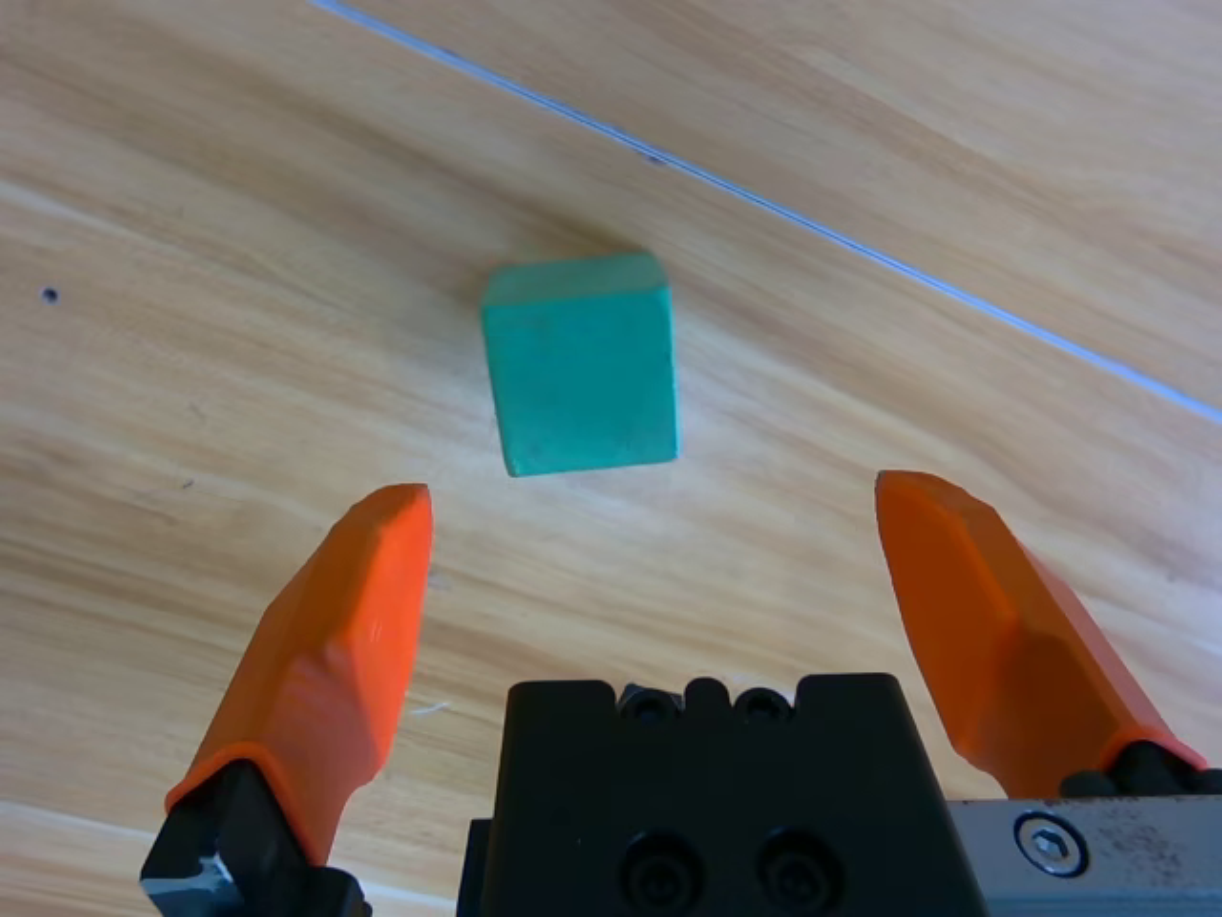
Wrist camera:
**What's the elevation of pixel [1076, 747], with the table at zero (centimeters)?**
It's 13.1 cm up.

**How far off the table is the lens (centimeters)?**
It's 19.4 cm up.

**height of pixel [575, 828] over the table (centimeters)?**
Its height is 14.8 cm.

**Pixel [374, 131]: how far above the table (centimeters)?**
Its height is 0.0 cm.

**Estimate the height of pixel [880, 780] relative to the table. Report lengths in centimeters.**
It's 14.6 cm up.

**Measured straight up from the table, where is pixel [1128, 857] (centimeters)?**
It's 15.1 cm up.

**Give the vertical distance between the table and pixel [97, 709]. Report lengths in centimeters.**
It's 0.0 cm up.

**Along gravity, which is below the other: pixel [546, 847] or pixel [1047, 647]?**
It's pixel [1047, 647].

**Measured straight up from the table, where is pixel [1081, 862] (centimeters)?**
Its height is 15.0 cm.

